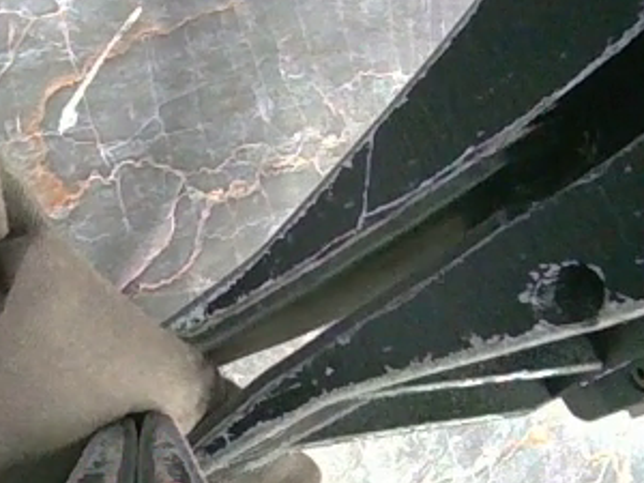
- lens-to-surface at <584, 89> distance (centimetres): 12.3
- the surface at <434, 329> z distance from camera (centimetres): 13.3
- distance from camera to the surface at <640, 24> (centimetres): 11.4
- the surface at <162, 434> distance from lens (centimetres): 13.2
- the surface at <434, 329> / the surface at <640, 24> distance (centimetres): 4.6
- estimated depth of the surface at <86, 222> (centimetres): 18.0
